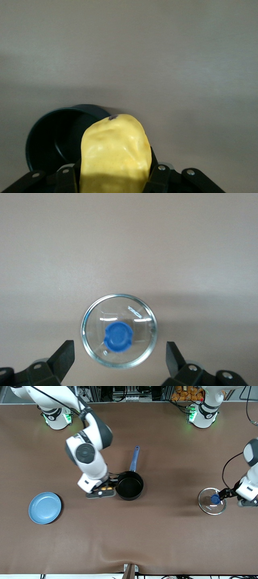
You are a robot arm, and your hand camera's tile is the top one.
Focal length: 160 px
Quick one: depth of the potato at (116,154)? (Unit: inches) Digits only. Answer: 4.7
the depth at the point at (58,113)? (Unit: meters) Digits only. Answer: 0.333
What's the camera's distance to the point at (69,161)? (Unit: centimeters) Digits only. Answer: 35.6
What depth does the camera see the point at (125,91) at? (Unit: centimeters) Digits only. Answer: 34.1
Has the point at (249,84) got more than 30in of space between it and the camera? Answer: no
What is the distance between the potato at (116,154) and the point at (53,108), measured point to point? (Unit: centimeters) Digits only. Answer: 29.0
